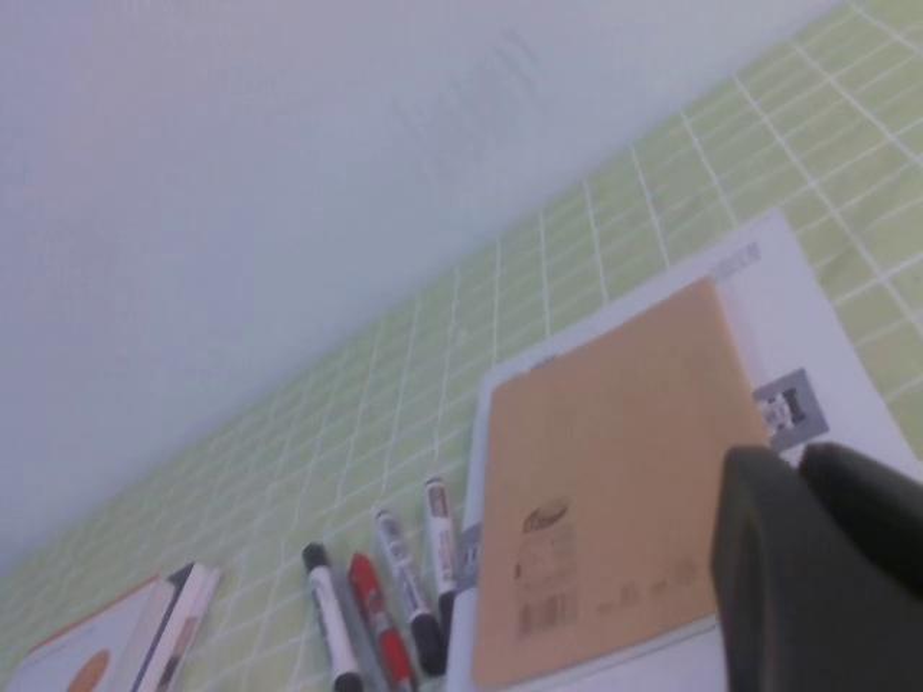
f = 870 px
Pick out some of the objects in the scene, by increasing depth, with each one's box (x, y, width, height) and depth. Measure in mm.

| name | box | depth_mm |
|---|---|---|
| white board | [447, 213, 476, 479] | 408 |
| brown cardboard box | [473, 280, 294, 409] | 410 |
| white marker | [375, 510, 72, 166] | 430 |
| white marker | [303, 542, 60, 150] | 459 |
| white marker | [424, 477, 33, 165] | 496 |
| red marker | [349, 552, 69, 140] | 512 |
| book | [7, 577, 168, 115] | 606 |
| book | [156, 568, 65, 124] | 638 |
| book | [131, 562, 87, 130] | 665 |

